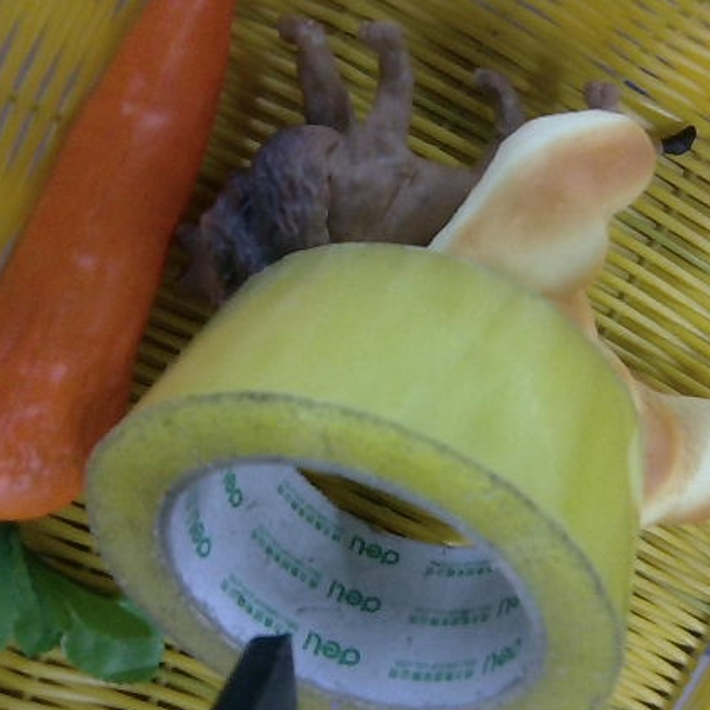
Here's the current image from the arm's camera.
(1) In pixel coordinates, is x of the carrot minus x of the yellow tape roll positive or negative?
A. positive
B. negative
Solution: B.
(2) Pushing the yellow tape roll in a straight line until it touches the carrot: which way does the yellow tape roll travel in the camera's view, left or right?
A. right
B. left
Solution: B.
